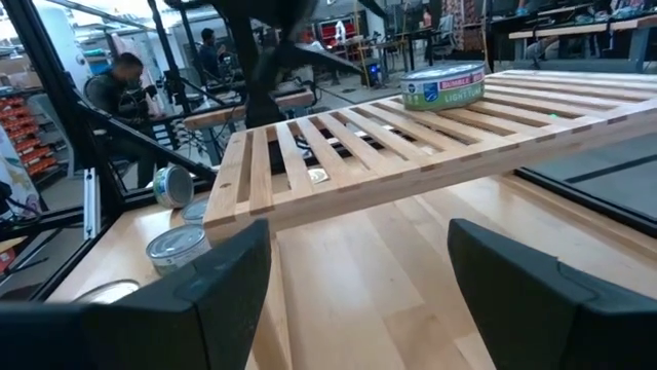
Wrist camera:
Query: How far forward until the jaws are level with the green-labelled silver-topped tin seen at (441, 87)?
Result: 249 mm.
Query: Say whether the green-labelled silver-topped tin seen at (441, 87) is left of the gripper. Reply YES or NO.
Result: NO.
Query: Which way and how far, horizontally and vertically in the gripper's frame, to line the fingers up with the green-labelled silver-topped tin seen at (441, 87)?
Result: Right by 103 mm, then up by 29 mm.
